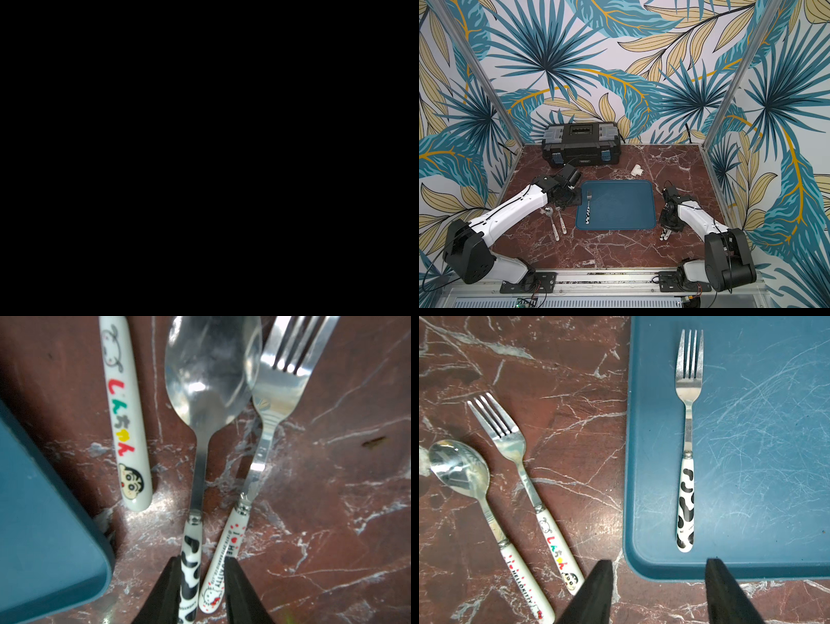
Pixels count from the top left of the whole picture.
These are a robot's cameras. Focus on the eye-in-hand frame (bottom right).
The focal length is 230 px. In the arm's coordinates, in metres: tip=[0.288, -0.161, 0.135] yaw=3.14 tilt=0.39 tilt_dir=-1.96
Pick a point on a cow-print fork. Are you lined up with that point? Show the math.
Cow-print fork: at (688, 447)
Going straight down, the gripper lands at: (639, 482)
Offset right in the picture: about 0.042 m
Offset up in the picture: about 0.031 m
Picture right, in the arm's axes = (cos(yaw), sin(yaw)) = (cos(3.14), sin(3.14)) = (-1.000, 0.002)
Picture up, in the arm's axes = (-sin(yaw), cos(yaw)) = (-0.002, -1.000)
Move = offset right * picture right + offset up * picture up = 0.042 * (-1.000, 0.002) + 0.031 * (-0.002, -1.000) = (-0.042, -0.031) m
New position = tip + move = (0.288, -0.161) + (-0.042, -0.031) = (0.246, -0.192) m
Length of the move = sqrt((-0.042)^2 + (-0.031)^2) = 0.052 m
Lined up (within 0.02 m)? 0.052 >= 0.02, so no
